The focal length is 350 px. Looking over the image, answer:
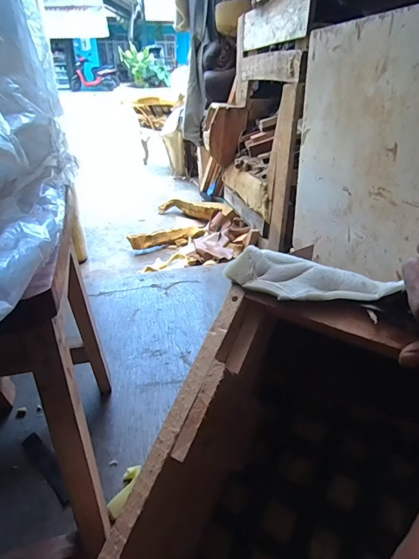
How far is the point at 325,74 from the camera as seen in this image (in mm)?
936

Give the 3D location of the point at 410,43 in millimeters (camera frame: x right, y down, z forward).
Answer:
(392, -461, 681)

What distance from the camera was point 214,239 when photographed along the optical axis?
1.533 metres

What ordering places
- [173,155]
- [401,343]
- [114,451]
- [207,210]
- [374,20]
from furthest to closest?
[173,155] > [207,210] > [374,20] > [114,451] > [401,343]

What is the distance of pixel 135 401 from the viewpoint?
2.495ft

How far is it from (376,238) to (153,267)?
34.09 inches

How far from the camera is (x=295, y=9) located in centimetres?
111.6

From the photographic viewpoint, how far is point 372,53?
2.549 feet

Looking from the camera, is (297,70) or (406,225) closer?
(406,225)

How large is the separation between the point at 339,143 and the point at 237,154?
2.798 ft

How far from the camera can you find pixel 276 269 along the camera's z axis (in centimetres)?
38.7

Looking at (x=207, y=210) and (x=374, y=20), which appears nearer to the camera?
(x=374, y=20)

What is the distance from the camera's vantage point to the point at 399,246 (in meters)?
0.794

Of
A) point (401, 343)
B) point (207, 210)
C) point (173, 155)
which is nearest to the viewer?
point (401, 343)

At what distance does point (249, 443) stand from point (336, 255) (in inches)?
27.03

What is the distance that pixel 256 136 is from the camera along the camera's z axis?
1.592 meters

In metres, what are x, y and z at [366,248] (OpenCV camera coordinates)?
(0.406, -0.081, 0.902)

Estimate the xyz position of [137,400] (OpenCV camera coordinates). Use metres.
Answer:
(-0.157, 0.263, 0.763)

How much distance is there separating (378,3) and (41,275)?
4.367 ft

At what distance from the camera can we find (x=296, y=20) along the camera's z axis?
1125 mm

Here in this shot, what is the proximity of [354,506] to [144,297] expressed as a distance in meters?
0.783

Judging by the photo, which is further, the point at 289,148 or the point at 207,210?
the point at 207,210

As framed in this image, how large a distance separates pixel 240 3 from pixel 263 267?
6.026 feet
